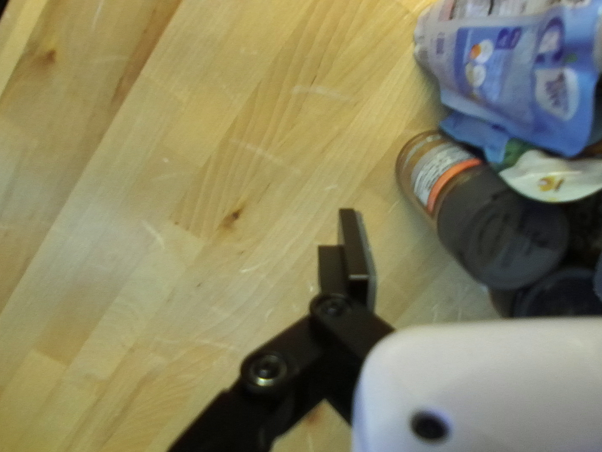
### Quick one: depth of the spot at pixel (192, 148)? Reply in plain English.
Along the camera's viewing axis, the spot at pixel (192, 148) is 26.3 cm out.

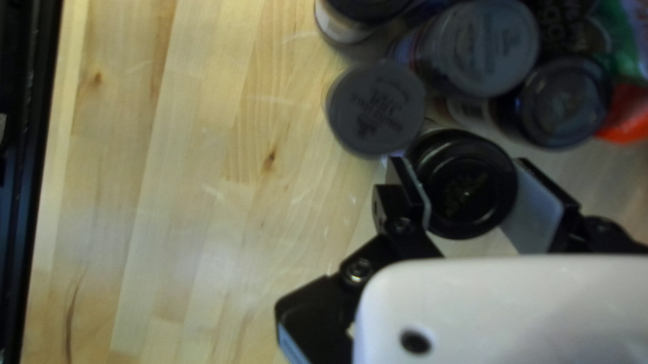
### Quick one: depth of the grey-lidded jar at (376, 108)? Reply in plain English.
Along the camera's viewing axis, the grey-lidded jar at (376, 108) is 15.2 cm out.

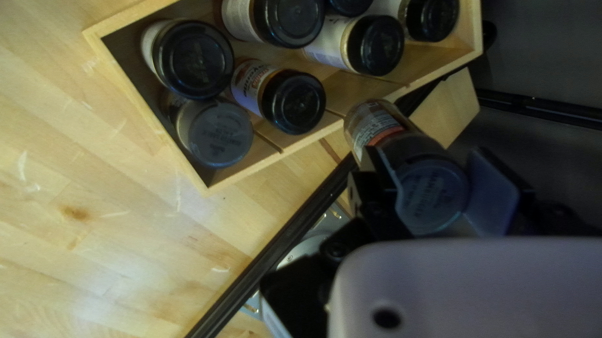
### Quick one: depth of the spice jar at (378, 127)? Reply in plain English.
Along the camera's viewing axis, the spice jar at (378, 127) is 19.0 cm out.

